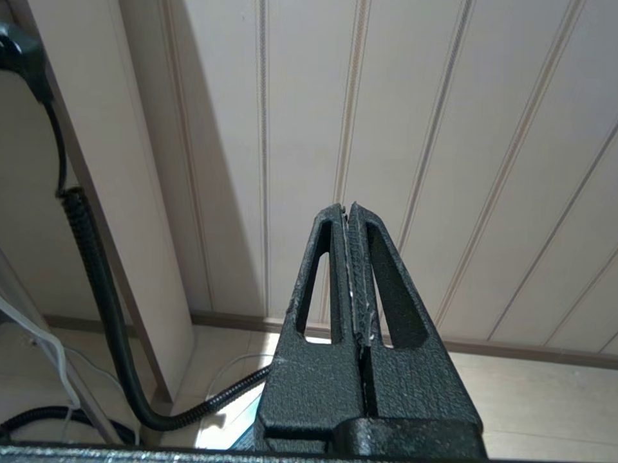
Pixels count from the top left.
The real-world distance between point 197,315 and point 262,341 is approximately 0.156 m.
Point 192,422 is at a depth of 0.763 m.
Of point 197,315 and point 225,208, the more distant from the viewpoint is point 197,315.
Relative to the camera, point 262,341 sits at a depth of 0.914 m.
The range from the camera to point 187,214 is 0.742 m.
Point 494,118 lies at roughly 0.579 m from the camera.
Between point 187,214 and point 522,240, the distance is 0.592 m.
